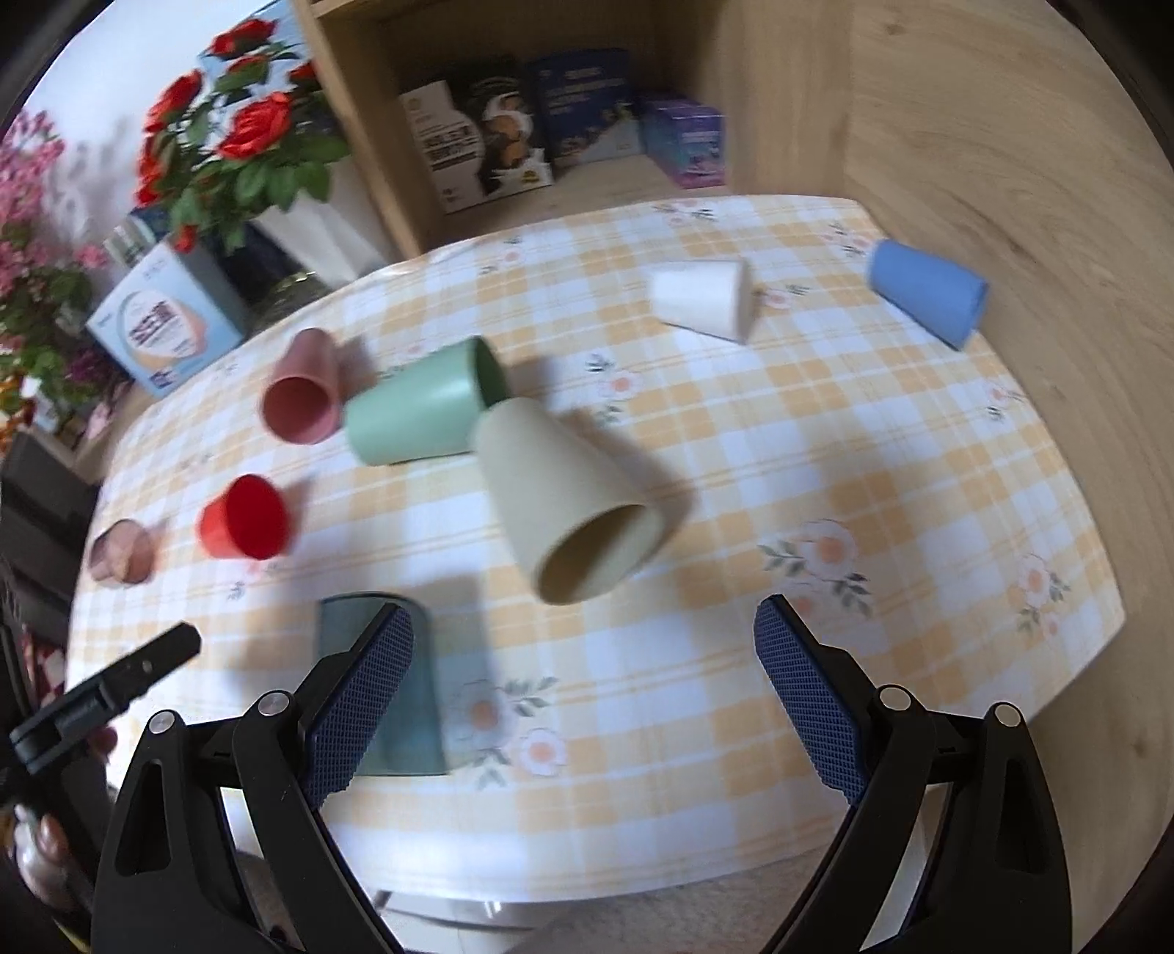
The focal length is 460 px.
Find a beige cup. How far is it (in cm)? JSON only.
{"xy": [577, 525], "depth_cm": 18.8}
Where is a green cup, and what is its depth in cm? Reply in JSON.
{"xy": [422, 412], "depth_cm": 26.3}
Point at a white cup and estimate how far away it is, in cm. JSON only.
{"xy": [706, 296], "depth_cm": 28.5}
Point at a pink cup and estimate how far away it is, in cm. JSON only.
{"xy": [303, 402], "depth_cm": 35.2}
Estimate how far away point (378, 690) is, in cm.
8.8
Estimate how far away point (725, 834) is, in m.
0.166
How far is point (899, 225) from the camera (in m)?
0.351
